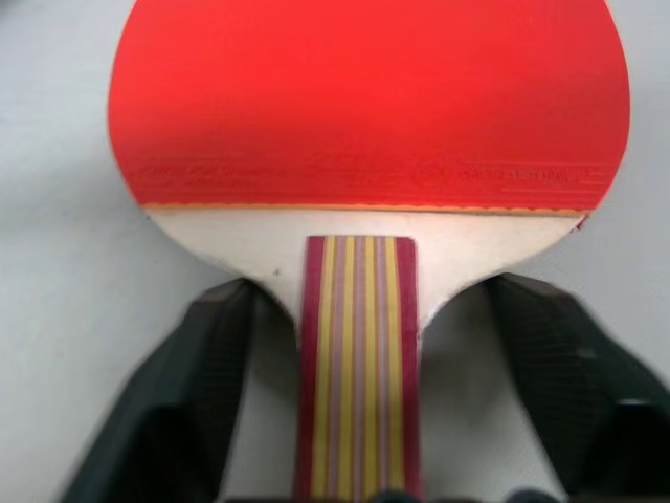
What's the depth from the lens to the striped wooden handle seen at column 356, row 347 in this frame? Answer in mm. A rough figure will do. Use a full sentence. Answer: From the viewpoint of this photo, the striped wooden handle seen at column 356, row 347 is 78 millimetres away.
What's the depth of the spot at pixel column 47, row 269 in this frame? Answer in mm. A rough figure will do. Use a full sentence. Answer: From the viewpoint of this photo, the spot at pixel column 47, row 269 is 113 millimetres away.
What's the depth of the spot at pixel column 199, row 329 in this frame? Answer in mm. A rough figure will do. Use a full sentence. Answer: From the viewpoint of this photo, the spot at pixel column 199, row 329 is 68 millimetres away.
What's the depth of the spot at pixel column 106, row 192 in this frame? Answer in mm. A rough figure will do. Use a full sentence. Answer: From the viewpoint of this photo, the spot at pixel column 106, row 192 is 117 millimetres away.
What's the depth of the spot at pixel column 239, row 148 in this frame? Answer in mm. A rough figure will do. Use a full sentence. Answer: From the viewpoint of this photo, the spot at pixel column 239, row 148 is 100 millimetres away.
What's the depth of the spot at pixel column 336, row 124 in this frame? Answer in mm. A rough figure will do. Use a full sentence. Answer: From the viewpoint of this photo, the spot at pixel column 336, row 124 is 100 millimetres away.
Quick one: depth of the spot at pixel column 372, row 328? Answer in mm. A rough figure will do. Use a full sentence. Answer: The distance from the camera to the spot at pixel column 372, row 328 comes out to 80 millimetres.
